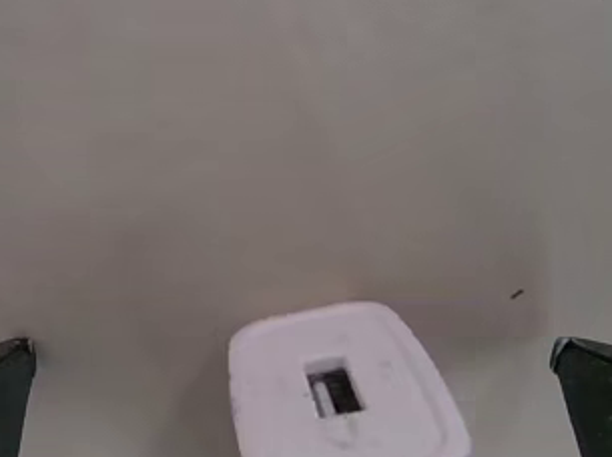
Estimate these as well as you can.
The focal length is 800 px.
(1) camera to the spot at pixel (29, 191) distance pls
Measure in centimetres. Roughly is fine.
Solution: about 9 cm
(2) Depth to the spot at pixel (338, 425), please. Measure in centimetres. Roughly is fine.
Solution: about 8 cm
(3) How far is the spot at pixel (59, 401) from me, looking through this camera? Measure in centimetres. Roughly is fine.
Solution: about 10 cm
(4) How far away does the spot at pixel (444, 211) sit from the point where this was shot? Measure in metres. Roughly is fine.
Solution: about 0.10 m
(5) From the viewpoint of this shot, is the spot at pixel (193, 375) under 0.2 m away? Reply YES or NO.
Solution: YES
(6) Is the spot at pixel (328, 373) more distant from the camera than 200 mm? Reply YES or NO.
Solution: NO
